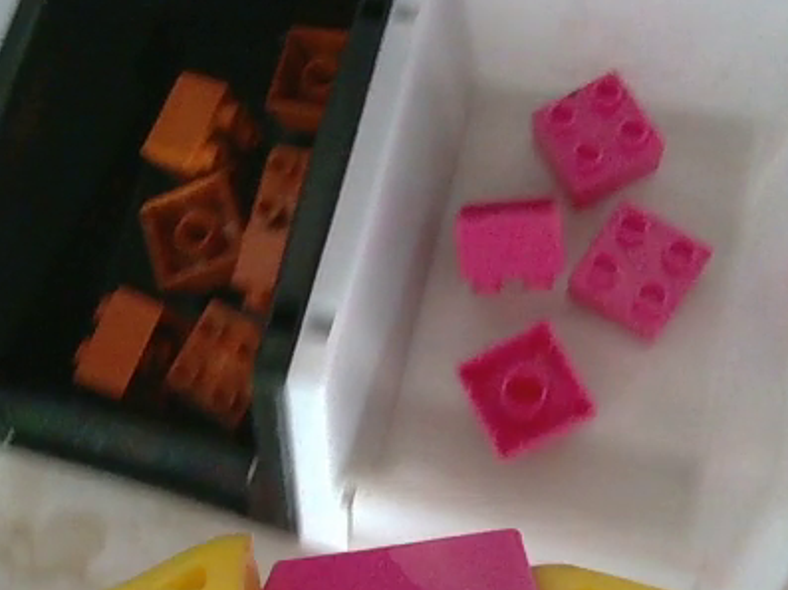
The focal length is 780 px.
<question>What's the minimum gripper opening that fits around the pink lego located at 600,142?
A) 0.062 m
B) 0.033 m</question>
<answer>B</answer>
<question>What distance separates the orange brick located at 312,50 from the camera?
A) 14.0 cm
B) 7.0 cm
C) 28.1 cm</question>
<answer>C</answer>
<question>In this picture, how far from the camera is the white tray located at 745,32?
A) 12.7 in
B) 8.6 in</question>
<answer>B</answer>
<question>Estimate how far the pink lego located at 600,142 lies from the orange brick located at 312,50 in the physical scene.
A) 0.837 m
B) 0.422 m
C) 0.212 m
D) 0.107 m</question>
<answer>D</answer>
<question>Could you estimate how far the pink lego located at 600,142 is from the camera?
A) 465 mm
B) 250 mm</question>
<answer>B</answer>
